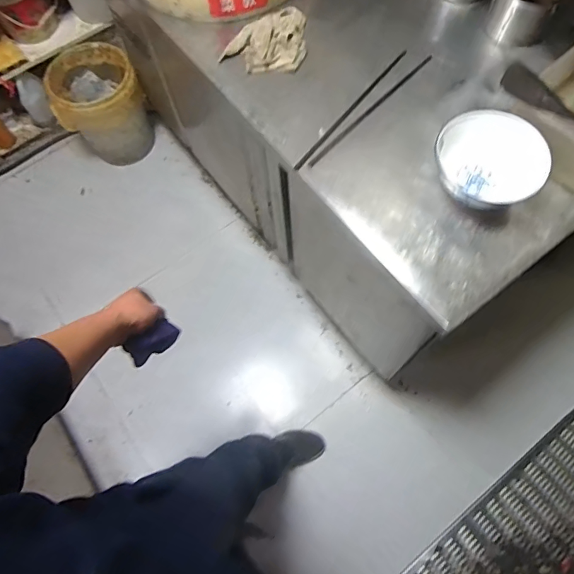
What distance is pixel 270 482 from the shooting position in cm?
116.1

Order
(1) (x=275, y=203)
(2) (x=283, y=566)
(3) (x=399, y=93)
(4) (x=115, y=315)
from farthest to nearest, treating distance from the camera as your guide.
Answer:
(2) (x=283, y=566)
(1) (x=275, y=203)
(3) (x=399, y=93)
(4) (x=115, y=315)

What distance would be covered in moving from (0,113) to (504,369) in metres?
2.198

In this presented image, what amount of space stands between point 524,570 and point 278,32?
5.254 ft

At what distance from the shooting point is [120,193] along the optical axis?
1.843 m

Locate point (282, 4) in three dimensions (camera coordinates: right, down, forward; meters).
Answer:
(-0.012, -0.690, 1.055)

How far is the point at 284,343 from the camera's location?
5.294 ft

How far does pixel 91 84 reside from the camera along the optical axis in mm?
1711

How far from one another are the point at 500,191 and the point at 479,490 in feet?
3.255

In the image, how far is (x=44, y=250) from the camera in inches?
71.13

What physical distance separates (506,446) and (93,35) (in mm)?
2207

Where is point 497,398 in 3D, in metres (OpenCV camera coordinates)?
(0.715, 0.377, 1.466)

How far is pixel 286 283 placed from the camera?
1.655 metres

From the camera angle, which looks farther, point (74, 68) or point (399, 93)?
point (74, 68)

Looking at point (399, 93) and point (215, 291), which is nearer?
point (399, 93)

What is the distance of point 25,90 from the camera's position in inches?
68.60

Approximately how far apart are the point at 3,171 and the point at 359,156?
1770 mm

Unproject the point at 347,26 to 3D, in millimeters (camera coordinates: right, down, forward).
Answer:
(144, -625, 1038)

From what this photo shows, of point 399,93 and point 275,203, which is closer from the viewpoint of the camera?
point 399,93

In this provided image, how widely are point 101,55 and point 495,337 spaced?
185.8 cm

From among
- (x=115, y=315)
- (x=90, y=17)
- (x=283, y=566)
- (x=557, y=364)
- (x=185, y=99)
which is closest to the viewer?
(x=115, y=315)

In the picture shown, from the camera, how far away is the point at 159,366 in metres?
1.604

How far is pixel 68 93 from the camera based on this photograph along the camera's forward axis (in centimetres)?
165.8
